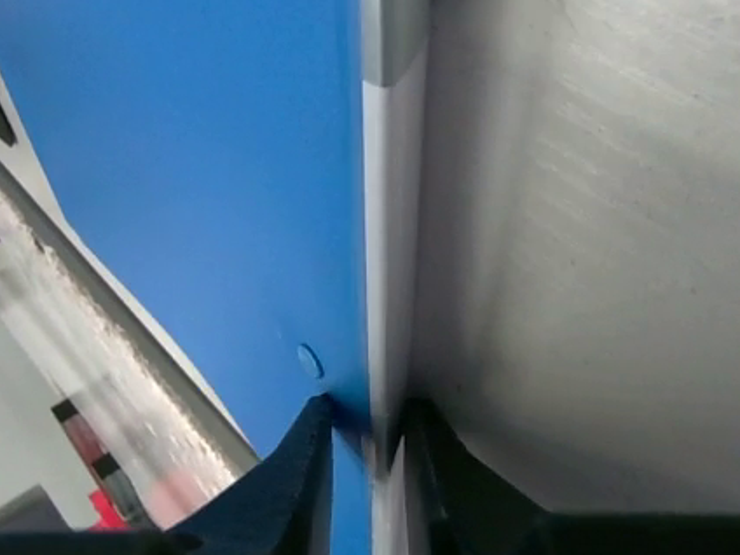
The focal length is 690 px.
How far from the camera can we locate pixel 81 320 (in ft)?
1.460

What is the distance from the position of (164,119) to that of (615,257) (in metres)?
0.103

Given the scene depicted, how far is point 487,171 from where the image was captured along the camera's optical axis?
92 millimetres

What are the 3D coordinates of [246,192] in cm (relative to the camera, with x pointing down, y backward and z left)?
(-1.6, -13.3, 2.4)

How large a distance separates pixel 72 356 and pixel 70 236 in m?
0.294

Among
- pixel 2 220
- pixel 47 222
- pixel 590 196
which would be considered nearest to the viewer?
pixel 590 196

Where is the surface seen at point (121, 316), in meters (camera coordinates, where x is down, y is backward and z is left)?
(0.021, -0.361, 0.131)

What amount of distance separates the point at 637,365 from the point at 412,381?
58mm

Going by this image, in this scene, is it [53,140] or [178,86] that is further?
[53,140]

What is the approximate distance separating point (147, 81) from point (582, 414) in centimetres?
10.8

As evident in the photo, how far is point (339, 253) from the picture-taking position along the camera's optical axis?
0.378 feet

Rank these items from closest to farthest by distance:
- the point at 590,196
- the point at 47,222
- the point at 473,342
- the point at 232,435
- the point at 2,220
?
the point at 590,196 → the point at 473,342 → the point at 232,435 → the point at 47,222 → the point at 2,220

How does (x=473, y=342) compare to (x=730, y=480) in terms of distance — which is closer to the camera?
(x=730, y=480)

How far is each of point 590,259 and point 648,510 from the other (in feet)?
0.144

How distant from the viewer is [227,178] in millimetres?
138

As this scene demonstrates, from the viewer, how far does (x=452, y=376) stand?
0.127m

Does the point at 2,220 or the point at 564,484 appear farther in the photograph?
the point at 2,220

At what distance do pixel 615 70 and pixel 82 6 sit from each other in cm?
12.7

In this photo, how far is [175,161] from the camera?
0.509 ft

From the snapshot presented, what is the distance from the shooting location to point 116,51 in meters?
0.151

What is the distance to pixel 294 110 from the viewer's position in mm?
105

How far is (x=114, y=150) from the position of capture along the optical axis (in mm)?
188

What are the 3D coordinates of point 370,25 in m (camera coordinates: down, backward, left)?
(-0.030, -0.083, 0.000)
